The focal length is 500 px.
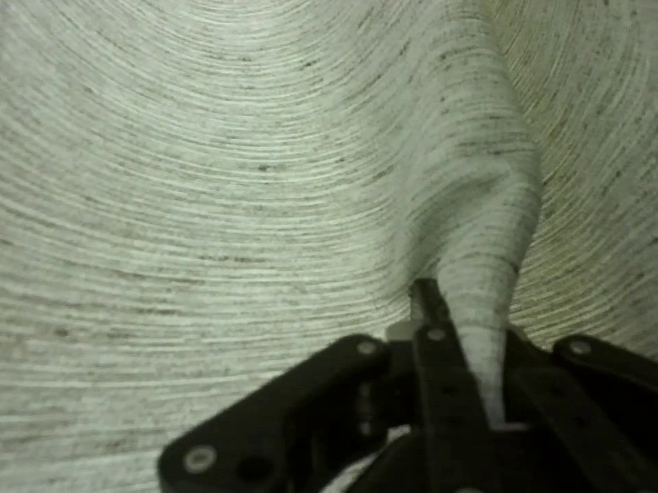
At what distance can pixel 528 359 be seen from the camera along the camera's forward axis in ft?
0.377

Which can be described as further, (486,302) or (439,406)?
(486,302)

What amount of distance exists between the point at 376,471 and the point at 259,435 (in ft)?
0.072

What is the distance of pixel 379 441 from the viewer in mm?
122

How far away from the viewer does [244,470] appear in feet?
0.284

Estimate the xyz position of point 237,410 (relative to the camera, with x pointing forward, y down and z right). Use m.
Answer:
(0.099, 0.032, -0.018)

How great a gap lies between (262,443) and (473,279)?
78 mm

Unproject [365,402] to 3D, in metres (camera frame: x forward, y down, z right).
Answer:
(0.121, 0.038, 0.009)

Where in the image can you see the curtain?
(210, 192)

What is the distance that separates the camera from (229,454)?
88mm

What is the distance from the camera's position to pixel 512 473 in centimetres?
8.3

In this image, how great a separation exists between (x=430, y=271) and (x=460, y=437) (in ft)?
0.301

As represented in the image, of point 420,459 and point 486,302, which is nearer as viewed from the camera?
point 420,459

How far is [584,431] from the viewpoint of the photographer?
0.085 metres

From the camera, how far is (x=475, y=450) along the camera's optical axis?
0.259ft

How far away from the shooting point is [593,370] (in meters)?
0.111
